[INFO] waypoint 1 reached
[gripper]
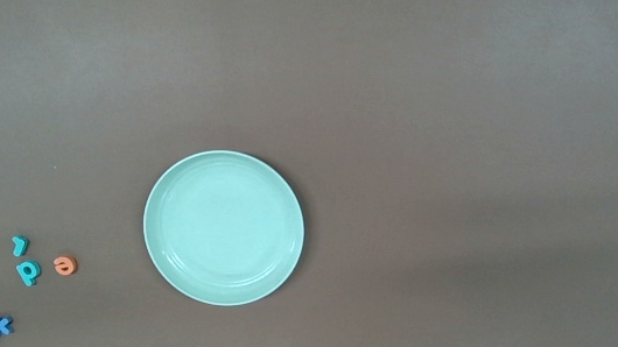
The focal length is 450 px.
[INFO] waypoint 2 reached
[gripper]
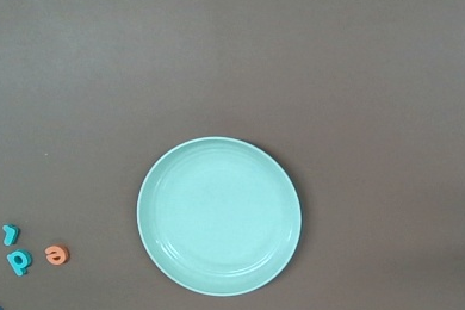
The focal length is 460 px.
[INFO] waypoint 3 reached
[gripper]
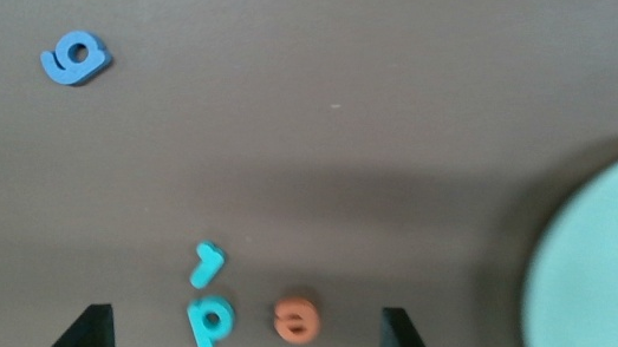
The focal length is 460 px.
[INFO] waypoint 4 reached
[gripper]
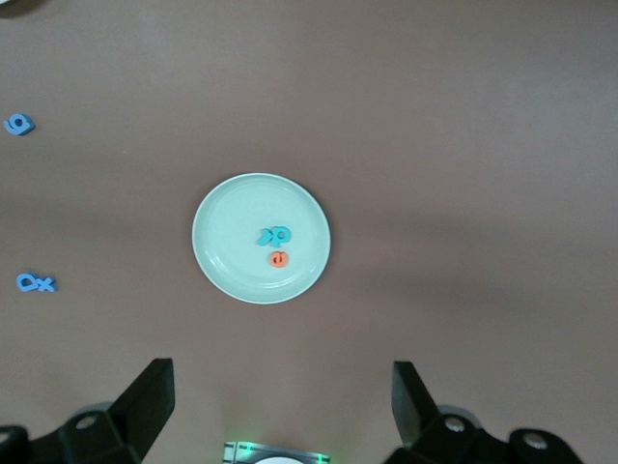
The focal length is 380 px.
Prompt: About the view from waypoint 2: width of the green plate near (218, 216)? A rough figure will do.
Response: 20 cm.

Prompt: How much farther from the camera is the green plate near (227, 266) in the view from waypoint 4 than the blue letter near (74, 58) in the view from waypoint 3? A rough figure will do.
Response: 32 cm.

